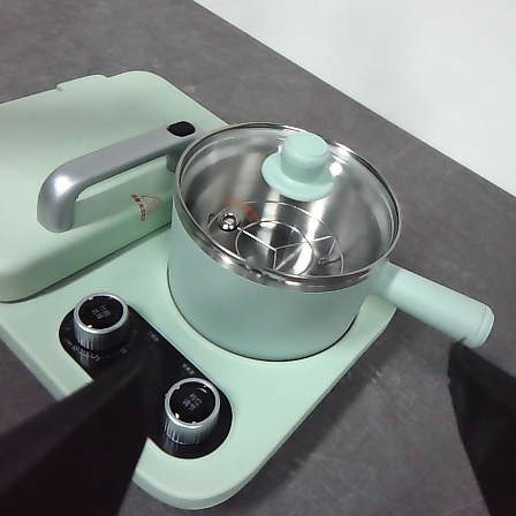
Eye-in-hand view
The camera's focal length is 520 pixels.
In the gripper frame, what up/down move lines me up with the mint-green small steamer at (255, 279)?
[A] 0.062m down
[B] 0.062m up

A

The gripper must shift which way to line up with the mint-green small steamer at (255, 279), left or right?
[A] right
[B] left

B

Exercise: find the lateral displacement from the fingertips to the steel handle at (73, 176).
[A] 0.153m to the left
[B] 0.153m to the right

A

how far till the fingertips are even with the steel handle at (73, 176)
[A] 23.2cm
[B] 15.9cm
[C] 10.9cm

A

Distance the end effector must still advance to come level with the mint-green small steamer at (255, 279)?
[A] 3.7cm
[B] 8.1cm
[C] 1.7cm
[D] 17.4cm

D

